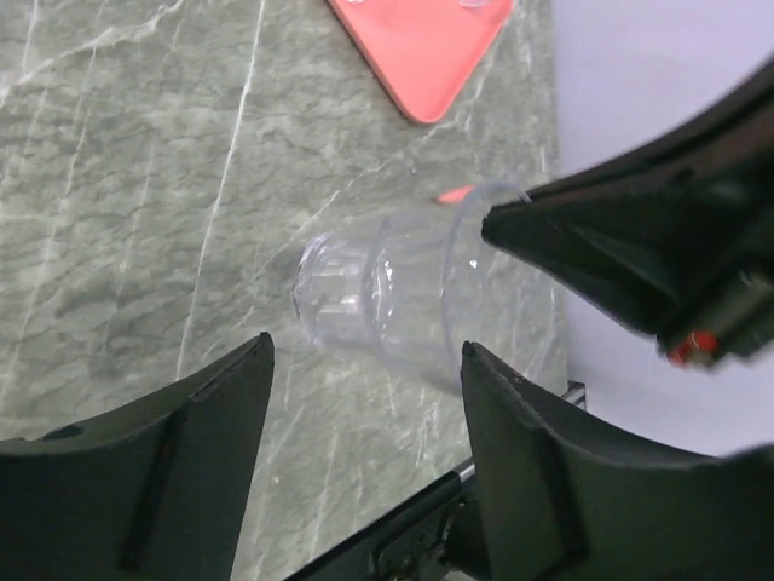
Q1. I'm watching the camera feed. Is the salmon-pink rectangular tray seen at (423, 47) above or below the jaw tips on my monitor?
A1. The salmon-pink rectangular tray seen at (423, 47) appears above the jaw tips in the picture.

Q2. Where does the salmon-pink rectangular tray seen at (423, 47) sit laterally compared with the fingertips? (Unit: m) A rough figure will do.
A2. 0.03 m to the right, approximately.

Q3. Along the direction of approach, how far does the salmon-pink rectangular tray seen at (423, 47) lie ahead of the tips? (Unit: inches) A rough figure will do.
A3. Approx. 13 in.

